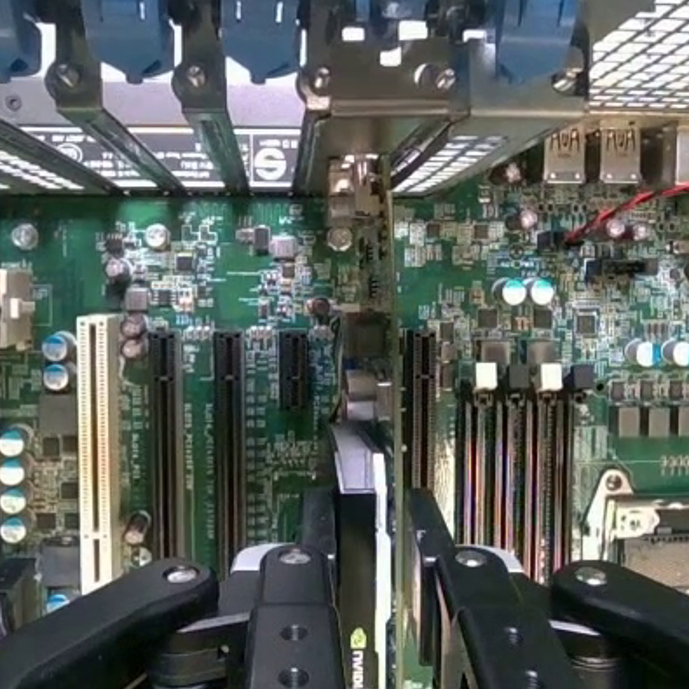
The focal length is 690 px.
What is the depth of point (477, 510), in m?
0.226
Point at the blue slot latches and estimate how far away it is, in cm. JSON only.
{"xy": [262, 25], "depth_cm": 10.0}
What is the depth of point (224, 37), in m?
0.101
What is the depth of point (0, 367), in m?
0.217
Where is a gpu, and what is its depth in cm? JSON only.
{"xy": [358, 496], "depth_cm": 13.6}
